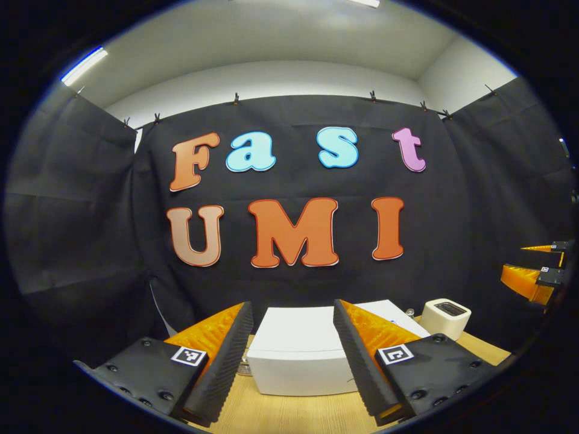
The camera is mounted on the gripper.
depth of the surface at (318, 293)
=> Roughly 79 cm.
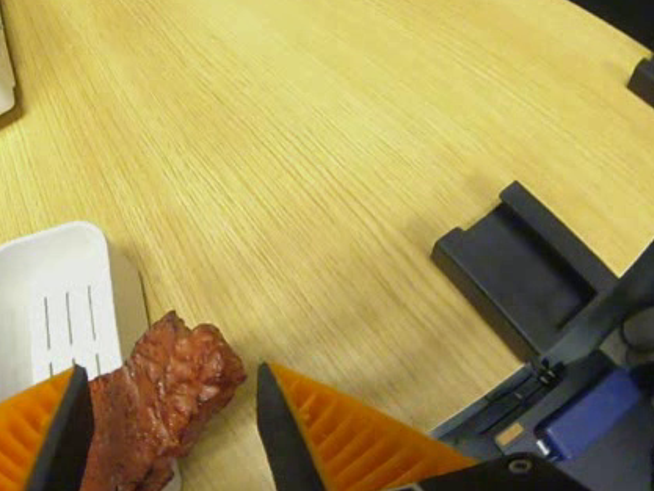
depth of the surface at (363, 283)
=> Roughly 24 cm.
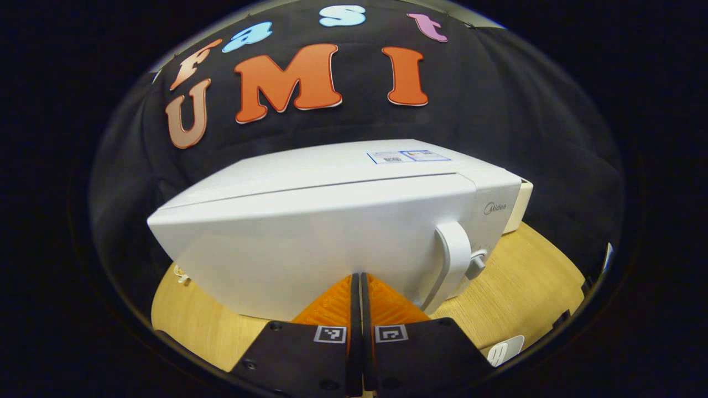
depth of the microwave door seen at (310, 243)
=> Roughly 12 cm.
